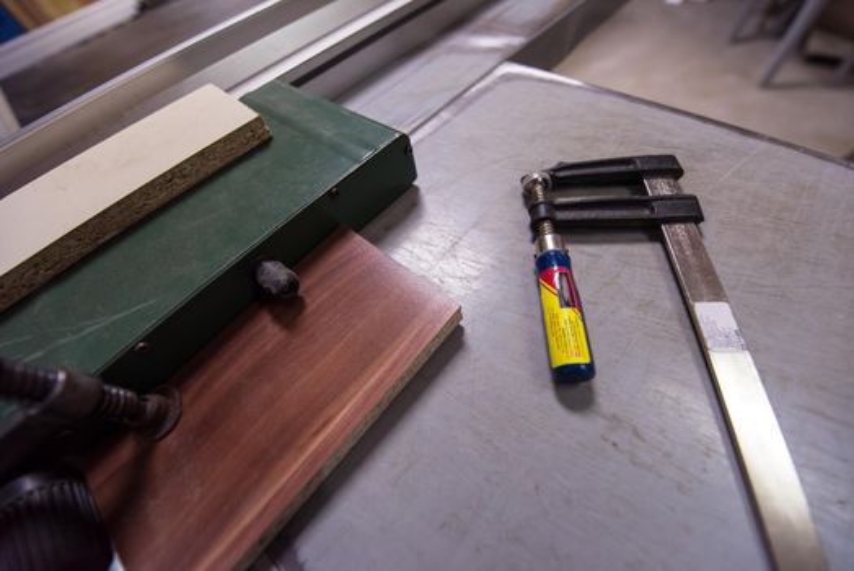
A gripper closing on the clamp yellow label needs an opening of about 2.5 cm.
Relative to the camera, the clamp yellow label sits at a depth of 38.8 cm.
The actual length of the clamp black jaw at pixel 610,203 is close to 14.7 cm.
